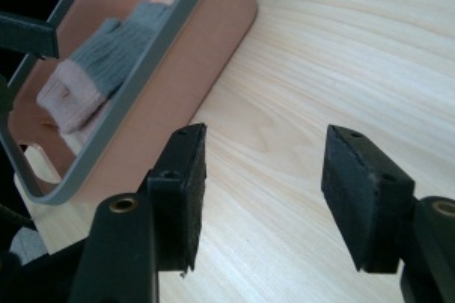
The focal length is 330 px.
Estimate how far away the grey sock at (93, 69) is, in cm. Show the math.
Physical size: about 14.7 cm
Edge pixels: (53, 115), (154, 3)
Size in the image = sqrt((154 - 53)^2 + (115 - 3)^2) = 151 px
Depth = focal length * physical size / size in the image = 330 * 14.7 / 151 = 32.1 cm
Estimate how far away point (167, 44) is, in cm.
25.2
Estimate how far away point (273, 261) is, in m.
0.23
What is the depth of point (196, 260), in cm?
26.8
